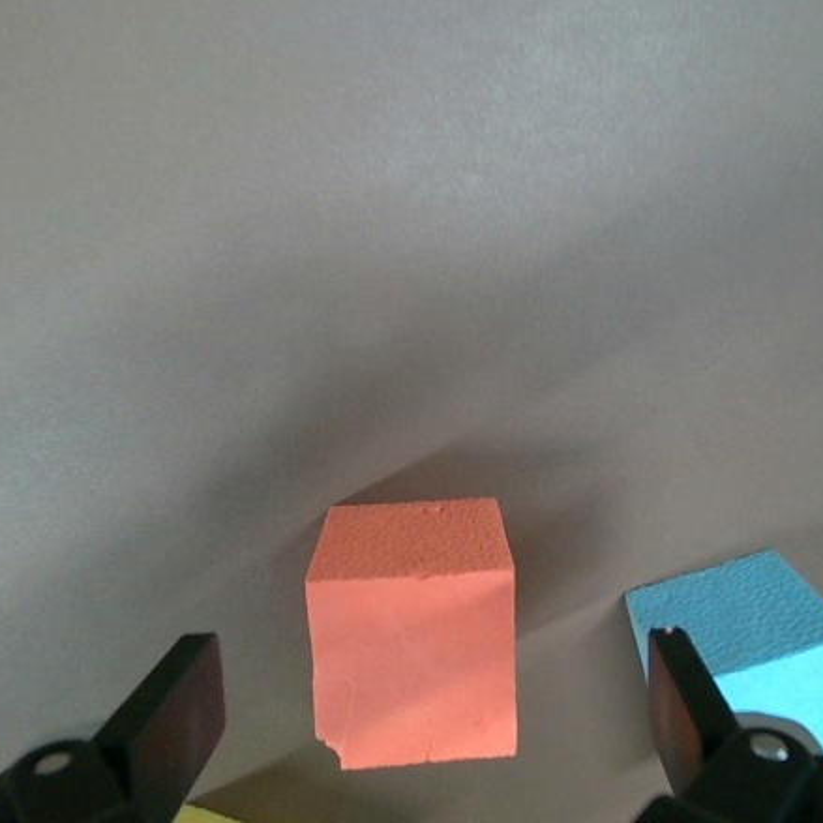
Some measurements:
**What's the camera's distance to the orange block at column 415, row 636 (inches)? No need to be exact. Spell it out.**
eight inches

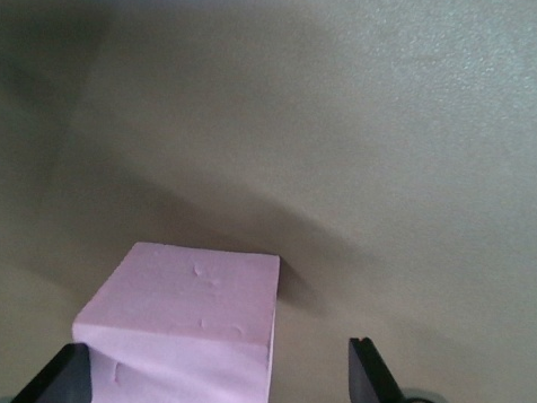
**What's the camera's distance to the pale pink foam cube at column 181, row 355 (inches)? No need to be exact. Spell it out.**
five inches

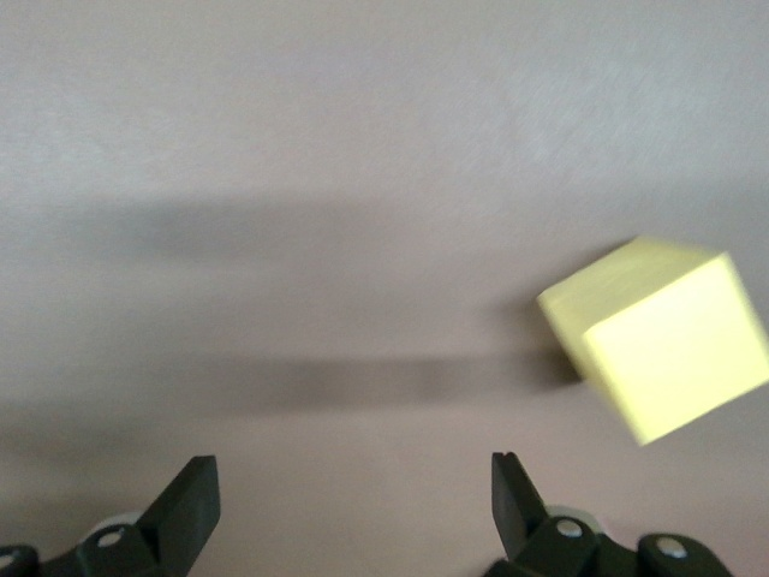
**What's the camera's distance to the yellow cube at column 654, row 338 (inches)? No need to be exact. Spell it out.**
seven inches

